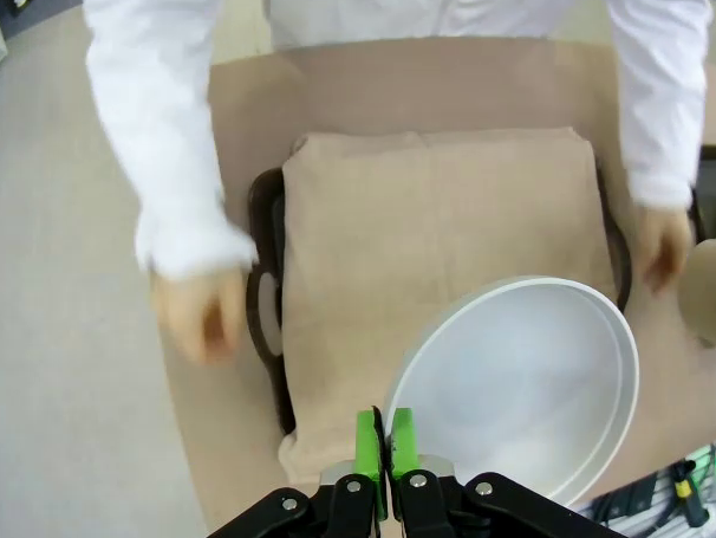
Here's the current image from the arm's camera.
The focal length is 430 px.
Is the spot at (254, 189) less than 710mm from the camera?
yes
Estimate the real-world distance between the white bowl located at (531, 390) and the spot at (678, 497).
798mm
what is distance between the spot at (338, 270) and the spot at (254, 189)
120mm
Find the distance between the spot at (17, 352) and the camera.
1097mm
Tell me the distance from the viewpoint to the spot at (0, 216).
1100mm
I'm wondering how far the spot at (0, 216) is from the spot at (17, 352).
468mm
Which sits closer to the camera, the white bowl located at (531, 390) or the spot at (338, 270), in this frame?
the white bowl located at (531, 390)
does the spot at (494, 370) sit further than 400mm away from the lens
no
